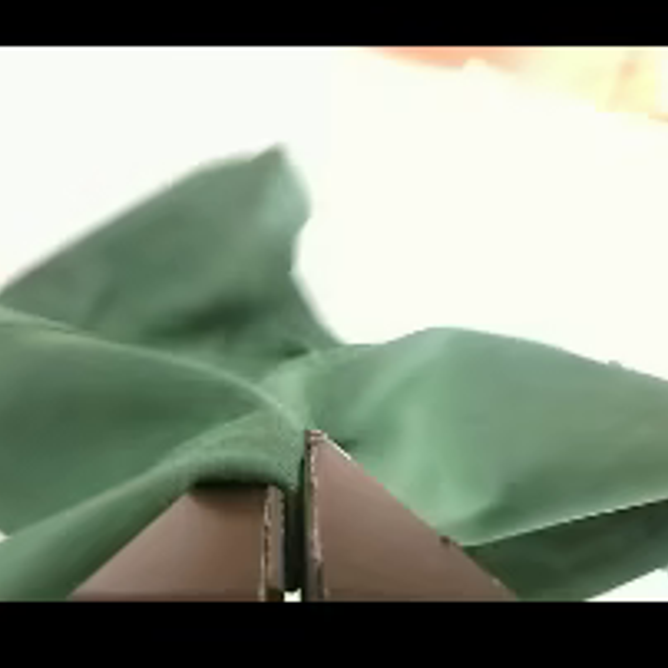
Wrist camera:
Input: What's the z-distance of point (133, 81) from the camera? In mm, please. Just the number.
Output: 473
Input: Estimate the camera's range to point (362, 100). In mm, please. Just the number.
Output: 652
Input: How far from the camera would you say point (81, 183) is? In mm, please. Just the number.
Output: 447
